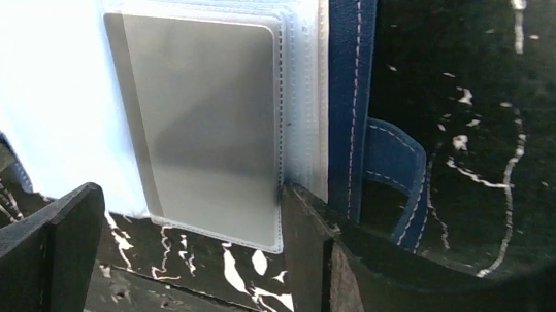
What's the remaining forward stroke to the card holder at [164, 81] (millimeters)? Roughly is fine. Say it as you would aloud.
Twenty millimetres
sideways move needed to align with the grey card at [194, 66] (millimeters)? Roughly is fine. Say it as you would aloud.
Three millimetres to the right
How far across, left or right, is the card holder at [164, 81] from the jaws (millimeters)? Roughly is fine. Say it as you would aloud.
Seven millimetres to the left
How far should the end effector advance along its axis to be level with the grey card at [194, 66] (millimeters)? Roughly is fine. Say it as you would aloud.
Eighteen millimetres
